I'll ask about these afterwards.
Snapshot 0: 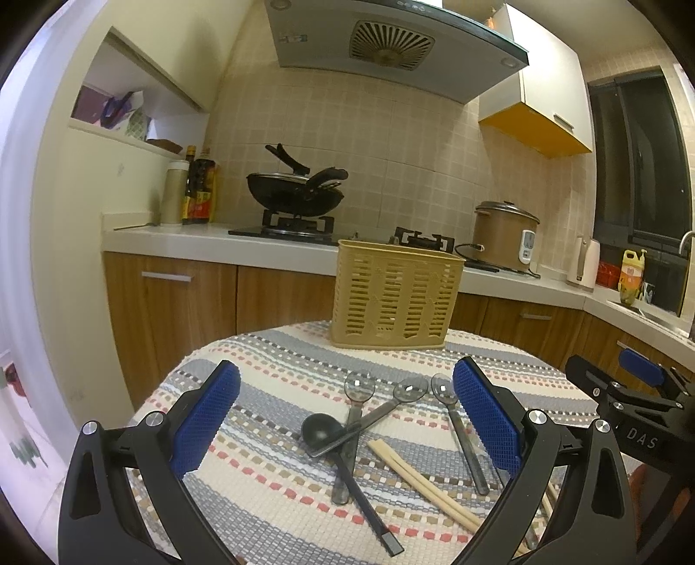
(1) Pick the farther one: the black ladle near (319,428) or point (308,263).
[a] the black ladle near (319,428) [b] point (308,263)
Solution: b
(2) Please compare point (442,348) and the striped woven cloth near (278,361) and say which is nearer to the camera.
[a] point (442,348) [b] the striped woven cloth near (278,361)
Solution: b
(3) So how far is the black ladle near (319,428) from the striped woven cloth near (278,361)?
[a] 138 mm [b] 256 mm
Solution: a
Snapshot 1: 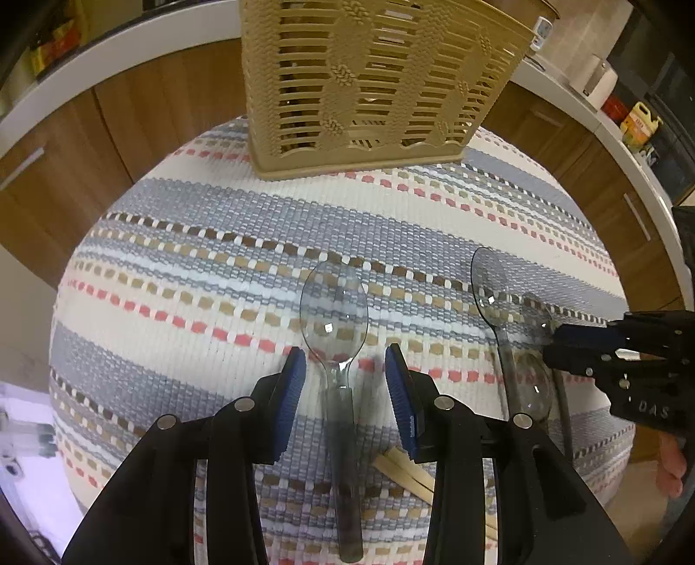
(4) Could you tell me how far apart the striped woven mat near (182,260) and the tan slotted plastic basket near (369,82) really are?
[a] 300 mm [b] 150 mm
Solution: b
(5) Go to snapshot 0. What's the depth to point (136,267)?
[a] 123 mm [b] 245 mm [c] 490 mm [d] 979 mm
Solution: c
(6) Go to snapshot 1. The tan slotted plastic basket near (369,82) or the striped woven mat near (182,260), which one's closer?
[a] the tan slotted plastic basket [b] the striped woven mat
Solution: a
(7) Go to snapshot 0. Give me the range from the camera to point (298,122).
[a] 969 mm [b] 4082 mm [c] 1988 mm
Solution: a
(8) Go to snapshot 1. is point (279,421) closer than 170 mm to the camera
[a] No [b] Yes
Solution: b
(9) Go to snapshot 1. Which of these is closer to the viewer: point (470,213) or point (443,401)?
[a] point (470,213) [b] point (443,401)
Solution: b
